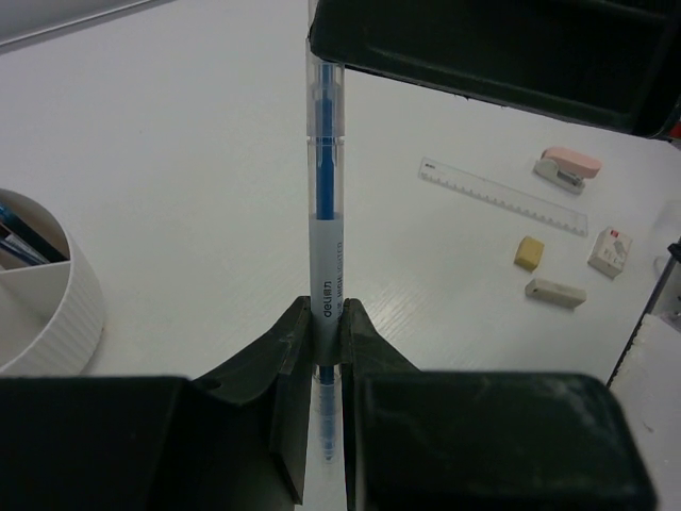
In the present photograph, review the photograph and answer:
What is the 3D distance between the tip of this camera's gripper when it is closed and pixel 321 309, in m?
0.023

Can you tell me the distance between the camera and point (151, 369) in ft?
1.051

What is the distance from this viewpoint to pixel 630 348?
405mm

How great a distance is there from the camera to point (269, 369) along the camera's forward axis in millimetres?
84

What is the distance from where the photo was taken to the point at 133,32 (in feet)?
1.720

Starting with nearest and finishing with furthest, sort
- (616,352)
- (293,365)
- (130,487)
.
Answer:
(130,487) < (293,365) < (616,352)

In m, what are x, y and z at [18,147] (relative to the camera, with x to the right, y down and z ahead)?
(-0.320, -0.112, 0.404)

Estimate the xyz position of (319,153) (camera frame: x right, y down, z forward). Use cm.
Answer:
(-0.6, -2.9, 11.1)

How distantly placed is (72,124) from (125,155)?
71 millimetres

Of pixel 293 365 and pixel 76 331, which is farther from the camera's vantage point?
pixel 76 331

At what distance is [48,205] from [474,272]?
41.0cm

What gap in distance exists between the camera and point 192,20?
0.557m

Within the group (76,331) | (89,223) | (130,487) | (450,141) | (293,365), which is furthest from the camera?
(450,141)

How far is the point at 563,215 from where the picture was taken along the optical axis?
19.16 inches

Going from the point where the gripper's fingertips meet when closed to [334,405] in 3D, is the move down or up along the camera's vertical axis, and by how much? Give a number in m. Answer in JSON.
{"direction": "down", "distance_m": 0.032}

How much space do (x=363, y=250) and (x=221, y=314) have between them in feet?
0.483

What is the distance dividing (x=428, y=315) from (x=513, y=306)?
9.2cm

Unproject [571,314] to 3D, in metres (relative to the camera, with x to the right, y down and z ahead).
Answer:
(0.231, 0.054, 0.416)

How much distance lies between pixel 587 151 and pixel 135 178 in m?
0.562

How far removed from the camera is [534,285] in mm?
407

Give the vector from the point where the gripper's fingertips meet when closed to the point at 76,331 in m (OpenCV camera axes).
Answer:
(-0.165, 0.029, 0.113)

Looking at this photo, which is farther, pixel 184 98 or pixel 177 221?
pixel 184 98

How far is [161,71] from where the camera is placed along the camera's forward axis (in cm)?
49.4

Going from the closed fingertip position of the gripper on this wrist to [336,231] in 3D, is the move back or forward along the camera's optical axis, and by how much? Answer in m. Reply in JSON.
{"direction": "back", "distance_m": 0.030}

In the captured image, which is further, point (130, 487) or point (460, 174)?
point (460, 174)

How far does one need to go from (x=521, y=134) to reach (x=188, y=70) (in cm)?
43.5

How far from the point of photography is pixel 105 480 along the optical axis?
30 mm
